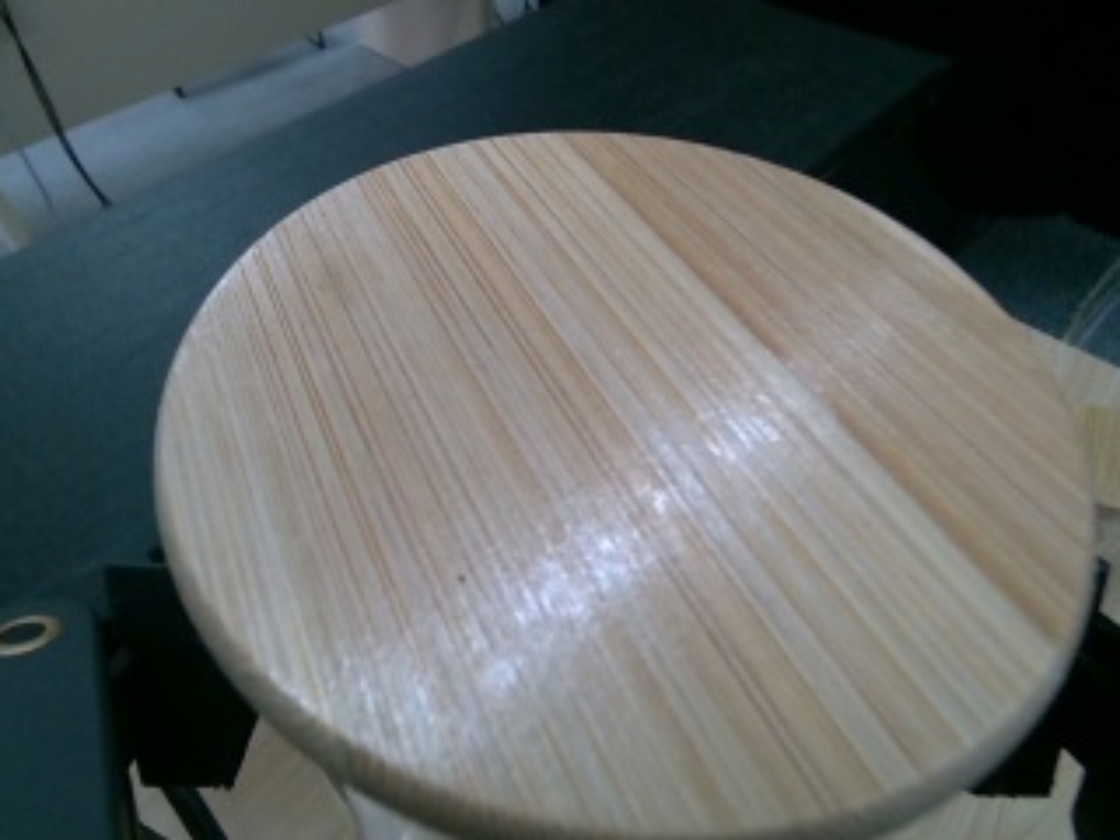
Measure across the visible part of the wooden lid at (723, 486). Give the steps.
True size ≈ 8.6 cm
Edge pixels: (155, 486), (1090, 486)
Size in pixels = 1090 − 155 = 935 px
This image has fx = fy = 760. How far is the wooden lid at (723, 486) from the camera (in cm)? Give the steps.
Depth = focal length × true size ÷ size in pixels = 760 × 8.6 ÷ 935 = 7.0 cm
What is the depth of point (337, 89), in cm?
210.8
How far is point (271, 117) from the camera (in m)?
2.03
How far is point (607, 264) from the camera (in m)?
0.09
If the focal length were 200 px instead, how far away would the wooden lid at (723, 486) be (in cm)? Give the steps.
Depth = focal length × true size ÷ size in pixels = 200 × 8.6 ÷ 935 = 1.8 cm
